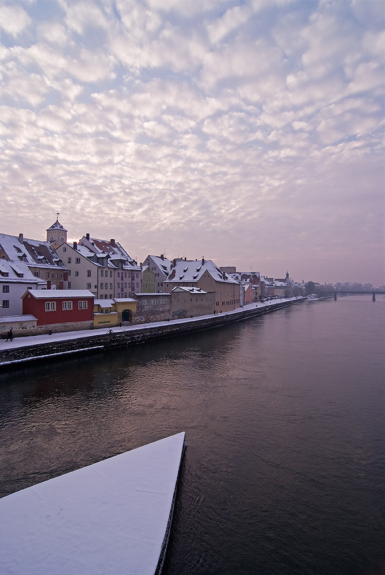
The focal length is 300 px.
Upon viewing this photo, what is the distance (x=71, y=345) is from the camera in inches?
1013

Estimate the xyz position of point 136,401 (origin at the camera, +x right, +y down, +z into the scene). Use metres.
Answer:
(-3.10, 6.33, 16.38)

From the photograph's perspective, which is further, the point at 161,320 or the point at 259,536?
the point at 161,320

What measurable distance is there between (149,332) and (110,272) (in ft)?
49.8

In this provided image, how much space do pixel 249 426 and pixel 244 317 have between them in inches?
1798

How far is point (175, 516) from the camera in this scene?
816 cm

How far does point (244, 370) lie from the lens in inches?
902

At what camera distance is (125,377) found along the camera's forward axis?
21.0m

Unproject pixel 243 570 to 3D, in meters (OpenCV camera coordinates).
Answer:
(1.16, 6.48, 6.75)

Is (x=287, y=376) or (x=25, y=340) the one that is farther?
(x=25, y=340)

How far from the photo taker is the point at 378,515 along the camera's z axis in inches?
328

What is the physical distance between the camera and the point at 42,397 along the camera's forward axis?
16844 mm

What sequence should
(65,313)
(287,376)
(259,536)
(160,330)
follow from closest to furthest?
(259,536)
(287,376)
(65,313)
(160,330)

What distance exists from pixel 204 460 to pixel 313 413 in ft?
23.0

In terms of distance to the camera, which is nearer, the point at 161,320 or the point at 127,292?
the point at 161,320

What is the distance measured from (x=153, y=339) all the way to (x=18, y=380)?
1653 cm

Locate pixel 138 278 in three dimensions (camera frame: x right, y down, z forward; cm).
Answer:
(-957, -170, 5278)

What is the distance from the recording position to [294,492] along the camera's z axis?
30.2 feet

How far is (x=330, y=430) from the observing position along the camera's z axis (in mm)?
13102

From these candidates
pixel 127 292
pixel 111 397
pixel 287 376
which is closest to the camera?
pixel 111 397

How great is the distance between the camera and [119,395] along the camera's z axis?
1733 centimetres

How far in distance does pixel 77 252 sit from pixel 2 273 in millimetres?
14645

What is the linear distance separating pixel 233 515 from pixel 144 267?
166 feet
